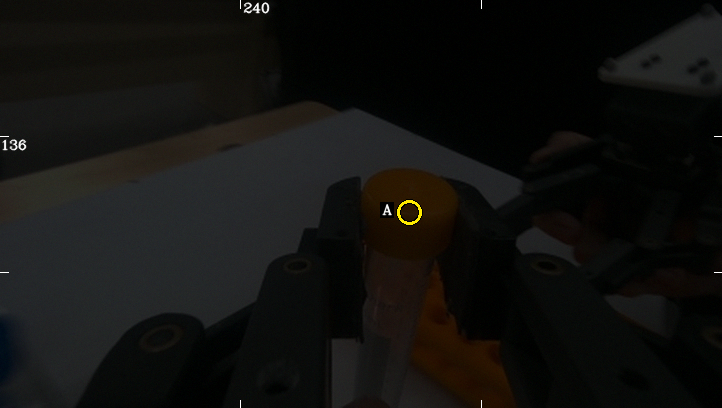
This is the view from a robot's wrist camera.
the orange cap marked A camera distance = 3.6in
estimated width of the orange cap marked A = 0.9in
